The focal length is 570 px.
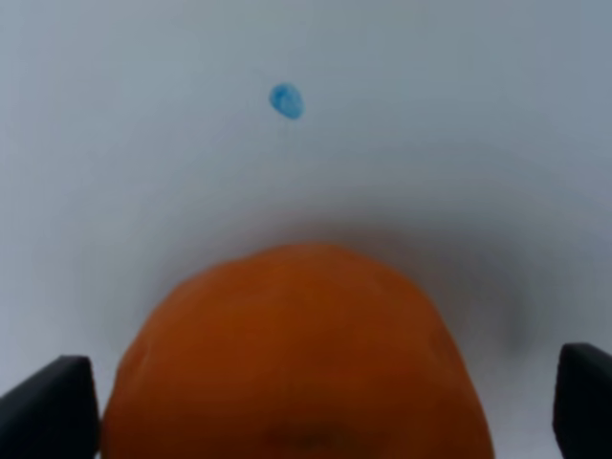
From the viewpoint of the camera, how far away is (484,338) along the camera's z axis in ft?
0.45

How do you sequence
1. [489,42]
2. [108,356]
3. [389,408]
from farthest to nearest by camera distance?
[108,356]
[489,42]
[389,408]

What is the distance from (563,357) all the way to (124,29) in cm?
11.4

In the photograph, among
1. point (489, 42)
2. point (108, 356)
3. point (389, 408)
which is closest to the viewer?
point (389, 408)

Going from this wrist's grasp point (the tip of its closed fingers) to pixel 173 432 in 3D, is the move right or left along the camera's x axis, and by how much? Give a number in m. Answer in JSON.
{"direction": "left", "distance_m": 0.024}

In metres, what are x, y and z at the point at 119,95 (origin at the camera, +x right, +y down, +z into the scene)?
(-0.042, -0.031, 0.130)

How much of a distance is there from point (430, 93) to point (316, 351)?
65mm

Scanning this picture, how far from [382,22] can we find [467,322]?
0.07 meters

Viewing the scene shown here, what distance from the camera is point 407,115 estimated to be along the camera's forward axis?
0.13 metres

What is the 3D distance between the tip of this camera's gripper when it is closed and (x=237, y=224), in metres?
0.04

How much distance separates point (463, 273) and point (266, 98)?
0.06 m

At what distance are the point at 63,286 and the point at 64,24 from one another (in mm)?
60

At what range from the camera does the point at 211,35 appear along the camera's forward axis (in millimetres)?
126

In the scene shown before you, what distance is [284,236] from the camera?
135 millimetres

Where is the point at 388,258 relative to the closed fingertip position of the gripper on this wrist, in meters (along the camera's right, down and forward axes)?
(0.015, -0.025, 0.015)

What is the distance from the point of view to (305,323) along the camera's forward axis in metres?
0.10

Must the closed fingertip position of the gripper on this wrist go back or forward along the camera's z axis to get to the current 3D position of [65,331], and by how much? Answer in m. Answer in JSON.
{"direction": "forward", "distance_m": 0.023}

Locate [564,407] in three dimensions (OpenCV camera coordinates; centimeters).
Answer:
(5.1, 3.4, 11.5)

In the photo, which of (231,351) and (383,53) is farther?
(383,53)

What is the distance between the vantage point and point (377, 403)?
8.7 centimetres

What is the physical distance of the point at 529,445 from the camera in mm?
142

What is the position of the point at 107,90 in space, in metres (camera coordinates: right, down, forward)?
(-0.044, -0.032, 0.130)

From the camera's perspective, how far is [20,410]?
3.71 inches

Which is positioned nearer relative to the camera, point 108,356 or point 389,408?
point 389,408

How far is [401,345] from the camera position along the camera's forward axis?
0.10 m

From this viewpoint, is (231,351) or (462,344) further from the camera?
(462,344)

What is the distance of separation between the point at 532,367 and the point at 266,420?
0.258 ft
